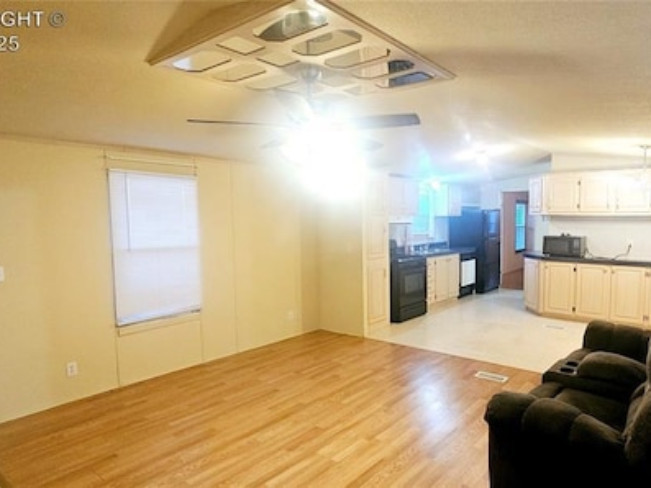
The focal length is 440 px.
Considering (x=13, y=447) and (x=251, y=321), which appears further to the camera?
(x=251, y=321)

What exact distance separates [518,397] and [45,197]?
378 centimetres

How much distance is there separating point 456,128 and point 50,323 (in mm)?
3707

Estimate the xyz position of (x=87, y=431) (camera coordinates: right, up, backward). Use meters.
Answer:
(-1.66, -1.34, -3.39)

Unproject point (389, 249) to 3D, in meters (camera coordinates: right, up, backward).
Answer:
(0.91, -0.08, -6.00)

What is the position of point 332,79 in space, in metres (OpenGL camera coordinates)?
(0.05, 0.84, -2.26)

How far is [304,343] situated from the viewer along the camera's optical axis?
539cm

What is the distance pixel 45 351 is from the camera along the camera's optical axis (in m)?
3.84

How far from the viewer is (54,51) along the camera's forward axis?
2.07 m

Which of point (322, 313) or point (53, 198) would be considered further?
point (322, 313)

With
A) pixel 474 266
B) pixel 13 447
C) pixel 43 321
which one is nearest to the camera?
pixel 13 447

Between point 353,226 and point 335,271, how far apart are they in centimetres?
66

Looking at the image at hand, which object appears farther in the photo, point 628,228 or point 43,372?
point 628,228

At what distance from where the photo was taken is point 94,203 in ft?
13.3

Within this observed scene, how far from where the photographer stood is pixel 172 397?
3.93m

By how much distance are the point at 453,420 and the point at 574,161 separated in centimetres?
449

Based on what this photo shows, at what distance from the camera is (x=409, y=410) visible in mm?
3316

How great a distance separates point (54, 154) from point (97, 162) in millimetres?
304

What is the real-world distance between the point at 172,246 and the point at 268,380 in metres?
1.61

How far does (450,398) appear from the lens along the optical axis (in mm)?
3461

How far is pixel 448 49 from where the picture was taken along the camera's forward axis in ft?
5.96

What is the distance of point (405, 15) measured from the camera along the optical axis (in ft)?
5.00

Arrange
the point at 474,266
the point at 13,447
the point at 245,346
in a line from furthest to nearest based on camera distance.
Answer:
the point at 474,266, the point at 245,346, the point at 13,447
